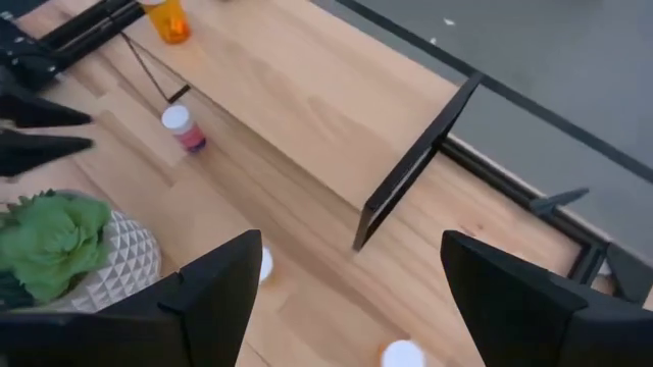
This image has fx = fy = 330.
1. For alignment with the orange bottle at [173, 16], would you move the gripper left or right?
left
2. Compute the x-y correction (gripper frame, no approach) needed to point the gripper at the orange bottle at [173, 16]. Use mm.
left 191; up 106
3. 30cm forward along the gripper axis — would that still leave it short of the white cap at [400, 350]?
no
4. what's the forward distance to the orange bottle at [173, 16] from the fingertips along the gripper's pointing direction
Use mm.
344
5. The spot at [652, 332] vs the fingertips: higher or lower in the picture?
lower
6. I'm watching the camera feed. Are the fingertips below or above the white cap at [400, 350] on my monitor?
above
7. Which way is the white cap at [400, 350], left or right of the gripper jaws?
right
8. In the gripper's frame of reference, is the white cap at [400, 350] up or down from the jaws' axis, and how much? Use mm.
down 234
